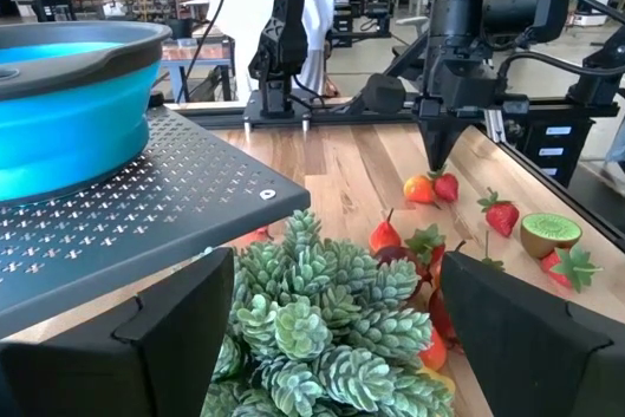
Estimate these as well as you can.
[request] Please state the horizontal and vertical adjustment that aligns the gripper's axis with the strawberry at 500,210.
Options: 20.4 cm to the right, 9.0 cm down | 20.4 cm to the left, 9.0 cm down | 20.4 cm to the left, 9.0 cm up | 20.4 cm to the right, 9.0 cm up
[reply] 20.4 cm to the right, 9.0 cm down
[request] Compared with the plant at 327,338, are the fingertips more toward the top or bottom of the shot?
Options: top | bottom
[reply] top
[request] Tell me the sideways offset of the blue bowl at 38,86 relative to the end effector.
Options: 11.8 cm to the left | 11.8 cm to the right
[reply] 11.8 cm to the left
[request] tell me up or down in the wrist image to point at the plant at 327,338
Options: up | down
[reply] down
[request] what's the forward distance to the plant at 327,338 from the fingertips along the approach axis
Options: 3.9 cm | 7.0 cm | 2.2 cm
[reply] 2.2 cm
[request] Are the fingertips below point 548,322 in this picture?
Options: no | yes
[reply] no
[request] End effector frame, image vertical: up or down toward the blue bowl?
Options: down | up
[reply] up
